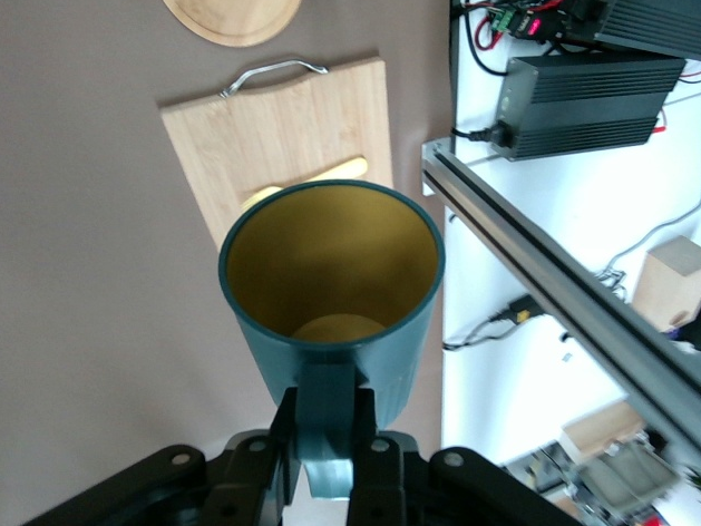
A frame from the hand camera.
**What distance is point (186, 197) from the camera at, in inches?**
19.8 in

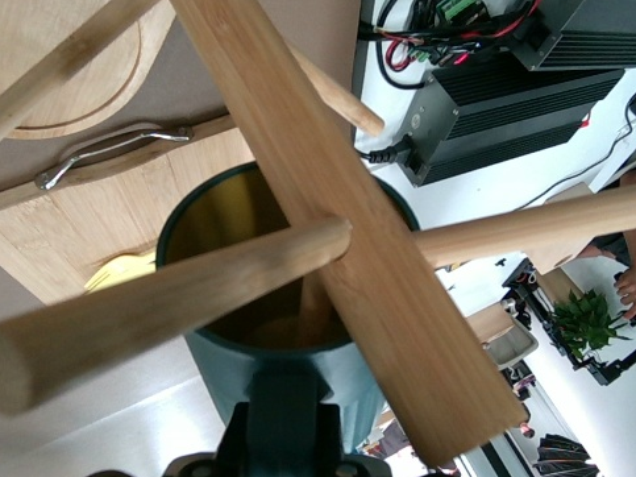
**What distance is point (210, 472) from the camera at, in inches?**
4.5 in

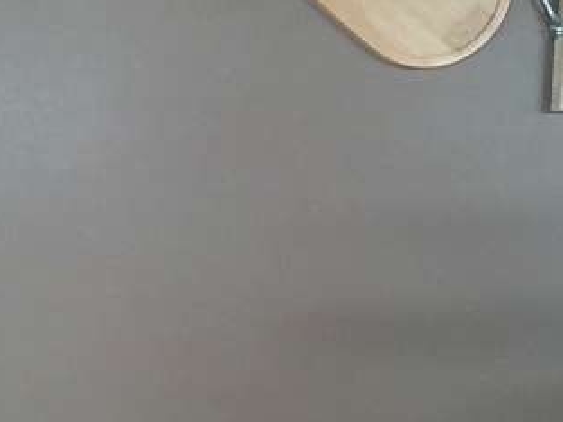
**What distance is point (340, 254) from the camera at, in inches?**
24.5 in

